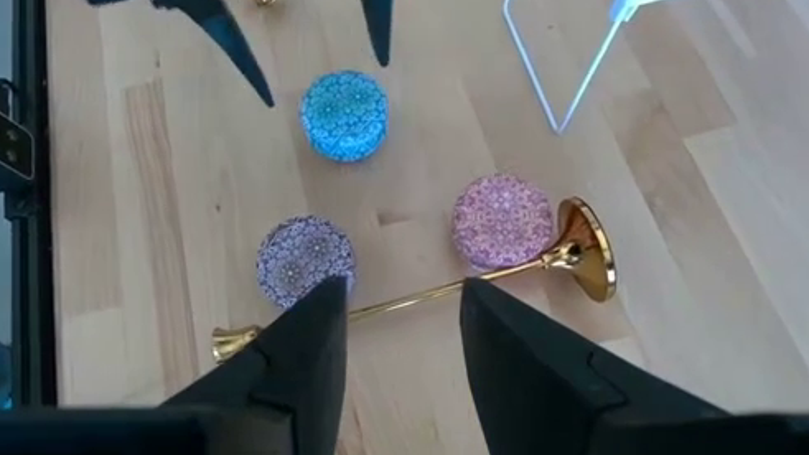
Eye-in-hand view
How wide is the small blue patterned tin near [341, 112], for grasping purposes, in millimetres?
About 62 millimetres.

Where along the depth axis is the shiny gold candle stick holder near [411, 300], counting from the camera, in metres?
About 0.351 metres.

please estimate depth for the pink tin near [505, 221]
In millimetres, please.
About 339 millimetres.

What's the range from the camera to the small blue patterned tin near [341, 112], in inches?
About 14.8 inches.

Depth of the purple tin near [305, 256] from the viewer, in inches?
About 13.3 inches.

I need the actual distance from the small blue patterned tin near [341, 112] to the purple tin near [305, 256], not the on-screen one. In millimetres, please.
About 106 millimetres.

